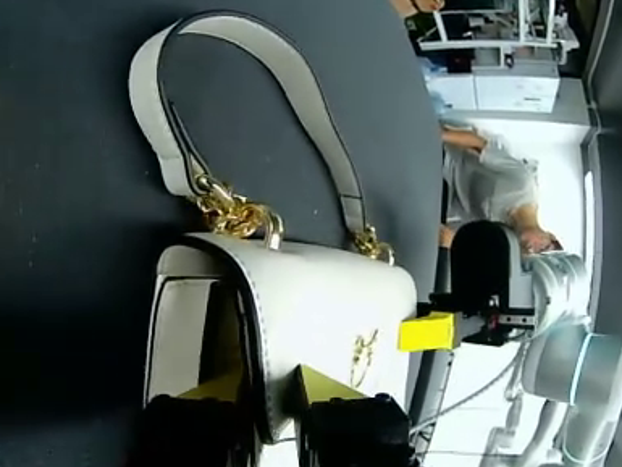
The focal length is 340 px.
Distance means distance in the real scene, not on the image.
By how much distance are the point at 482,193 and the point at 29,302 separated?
154.5 centimetres

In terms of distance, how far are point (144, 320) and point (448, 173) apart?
1592mm

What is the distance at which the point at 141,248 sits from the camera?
0.101 metres

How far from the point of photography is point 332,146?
0.199 meters

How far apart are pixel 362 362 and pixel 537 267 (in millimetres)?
269

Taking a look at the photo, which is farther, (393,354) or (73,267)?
(393,354)

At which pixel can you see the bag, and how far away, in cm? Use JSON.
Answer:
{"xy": [322, 315], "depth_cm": 13.2}

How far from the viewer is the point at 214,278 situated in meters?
0.106

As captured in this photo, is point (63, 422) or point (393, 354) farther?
point (393, 354)

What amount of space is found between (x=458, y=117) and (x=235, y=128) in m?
4.784

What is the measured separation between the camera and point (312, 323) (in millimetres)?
125

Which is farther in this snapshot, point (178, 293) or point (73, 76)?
point (178, 293)

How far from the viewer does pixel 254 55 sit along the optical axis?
5.52 inches

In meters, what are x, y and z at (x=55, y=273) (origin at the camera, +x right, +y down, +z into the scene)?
(-0.069, 0.011, 0.074)

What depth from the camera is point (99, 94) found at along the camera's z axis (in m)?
0.081

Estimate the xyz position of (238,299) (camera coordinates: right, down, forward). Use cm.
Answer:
(-2.2, 2.0, 9.9)

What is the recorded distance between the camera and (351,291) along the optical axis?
0.530ft

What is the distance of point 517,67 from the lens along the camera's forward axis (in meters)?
3.063
